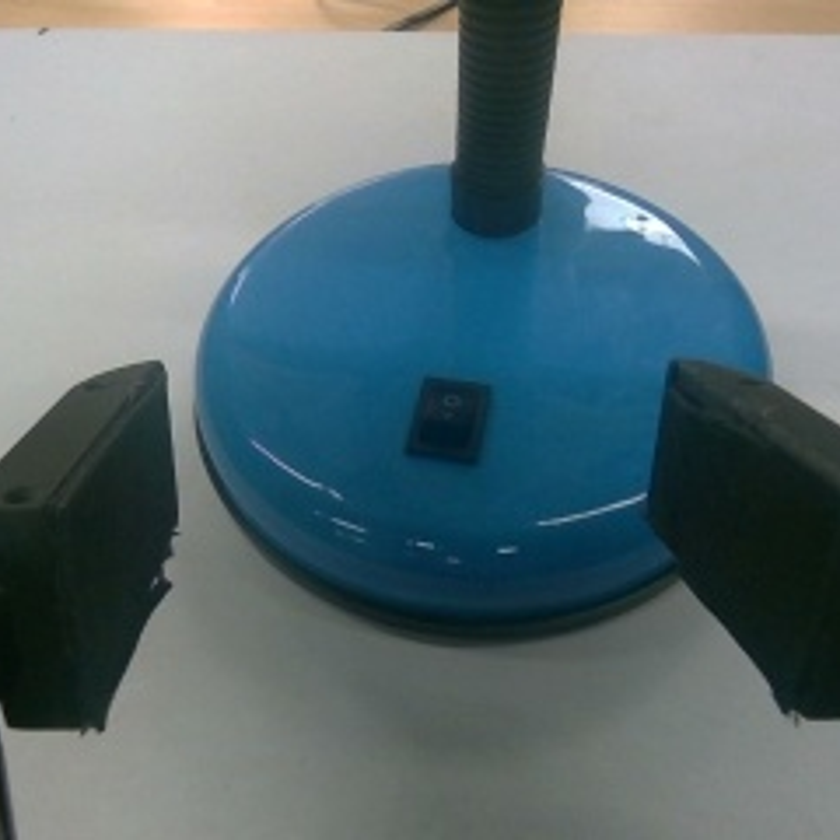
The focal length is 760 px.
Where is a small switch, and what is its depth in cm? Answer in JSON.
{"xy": [449, 411], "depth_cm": 16.5}
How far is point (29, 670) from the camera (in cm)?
7.3
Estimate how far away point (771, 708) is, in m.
0.147
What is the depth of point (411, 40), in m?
0.333
